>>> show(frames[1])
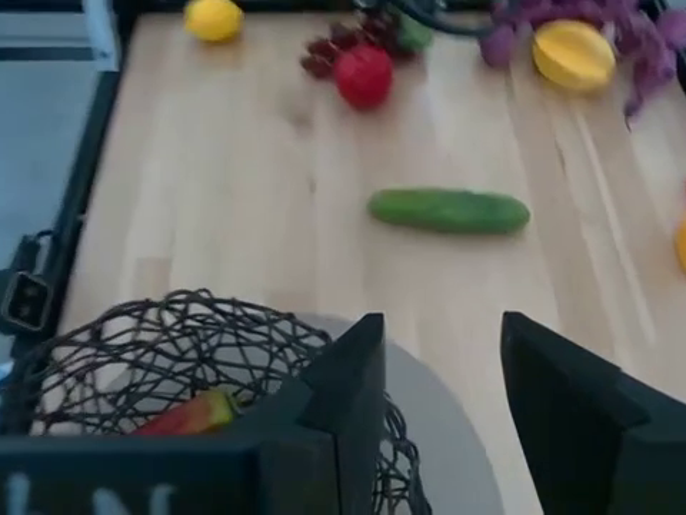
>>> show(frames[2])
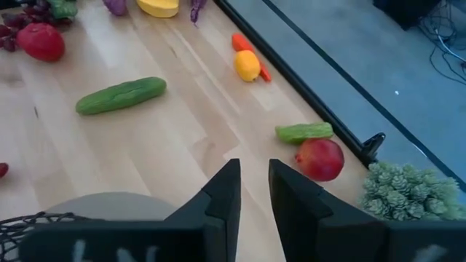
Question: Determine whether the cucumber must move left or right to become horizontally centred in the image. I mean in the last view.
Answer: right

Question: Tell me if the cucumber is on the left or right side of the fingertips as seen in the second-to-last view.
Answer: right

